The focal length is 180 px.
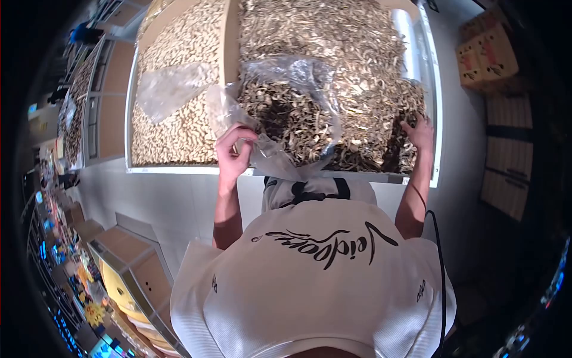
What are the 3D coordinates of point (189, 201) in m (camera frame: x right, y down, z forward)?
(-1.309, 0.131, 1.955)

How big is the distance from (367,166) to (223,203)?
481 mm

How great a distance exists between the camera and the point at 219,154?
0.31 m

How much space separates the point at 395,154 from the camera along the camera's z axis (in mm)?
580

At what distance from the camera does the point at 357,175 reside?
0.56 meters

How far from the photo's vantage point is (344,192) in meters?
0.45

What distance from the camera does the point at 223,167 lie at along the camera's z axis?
0.33 m

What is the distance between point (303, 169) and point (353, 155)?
0.22 meters

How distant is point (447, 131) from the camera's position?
126.3cm

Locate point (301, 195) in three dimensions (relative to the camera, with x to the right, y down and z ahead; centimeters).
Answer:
(1.2, 1.2, 44.4)

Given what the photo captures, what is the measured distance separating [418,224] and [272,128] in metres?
0.47

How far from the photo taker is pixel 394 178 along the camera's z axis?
56.4 cm

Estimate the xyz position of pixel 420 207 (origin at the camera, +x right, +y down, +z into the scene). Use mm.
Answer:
(308, 40, 376)

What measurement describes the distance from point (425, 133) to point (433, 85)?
0.31m

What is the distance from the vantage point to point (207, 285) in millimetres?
197

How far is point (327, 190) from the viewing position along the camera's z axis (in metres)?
0.44
